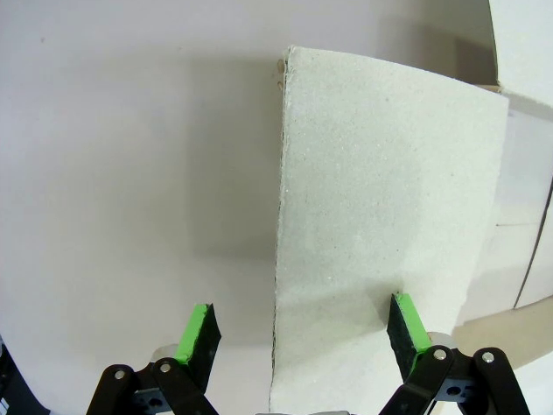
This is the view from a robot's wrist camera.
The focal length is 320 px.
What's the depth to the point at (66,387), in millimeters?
The point at (66,387) sits about 291mm away.
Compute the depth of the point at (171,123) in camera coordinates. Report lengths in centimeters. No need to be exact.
I'd estimate 22cm.
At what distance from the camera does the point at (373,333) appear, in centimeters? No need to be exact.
I'd estimate 15cm.
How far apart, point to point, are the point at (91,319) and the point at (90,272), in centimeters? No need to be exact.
~6cm
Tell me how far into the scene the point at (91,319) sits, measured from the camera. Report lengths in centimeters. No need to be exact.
I'd estimate 26cm.
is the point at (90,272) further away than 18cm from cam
Yep
